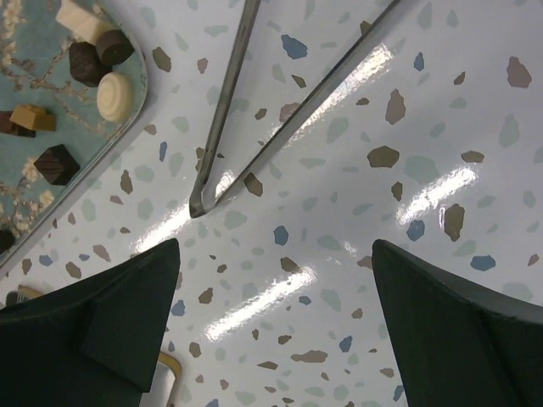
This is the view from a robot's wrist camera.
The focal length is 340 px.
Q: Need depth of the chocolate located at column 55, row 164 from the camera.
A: 274 millimeters
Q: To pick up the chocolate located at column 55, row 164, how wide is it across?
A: 28 millimeters
